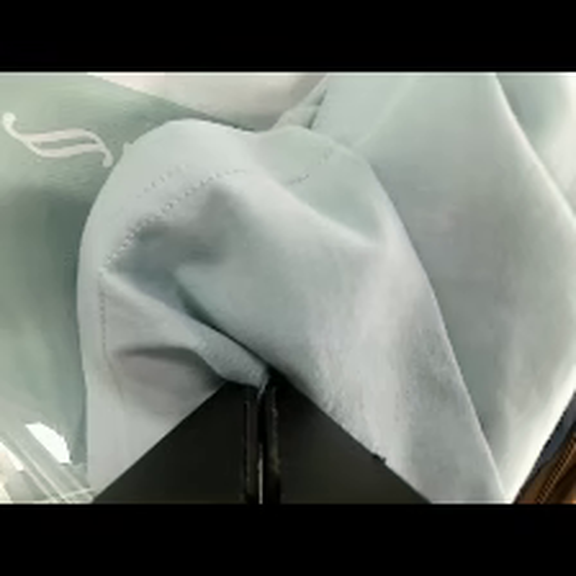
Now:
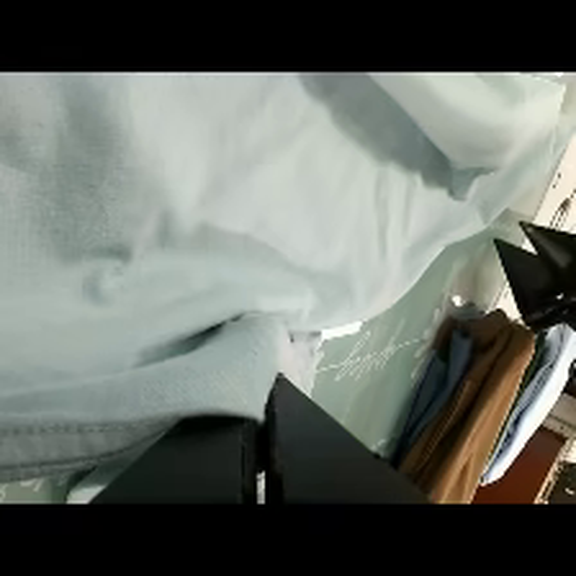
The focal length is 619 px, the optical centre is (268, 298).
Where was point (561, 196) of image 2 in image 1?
out of view
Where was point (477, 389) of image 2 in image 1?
out of view
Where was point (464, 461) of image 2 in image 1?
out of view
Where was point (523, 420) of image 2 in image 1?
out of view
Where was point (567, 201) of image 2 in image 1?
out of view
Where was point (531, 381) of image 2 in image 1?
out of view
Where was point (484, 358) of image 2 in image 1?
out of view
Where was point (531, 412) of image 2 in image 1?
out of view
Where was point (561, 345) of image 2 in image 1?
out of view
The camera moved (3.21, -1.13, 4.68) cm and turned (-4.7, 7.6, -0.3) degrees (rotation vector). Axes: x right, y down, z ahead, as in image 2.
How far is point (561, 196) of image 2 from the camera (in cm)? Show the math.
Same point in image 1: out of view, so can't triangulate
Depth by eye: about 74.6 cm
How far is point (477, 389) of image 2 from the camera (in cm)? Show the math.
Same point in image 1: out of view, so can't triangulate
Depth by eye: about 58.1 cm
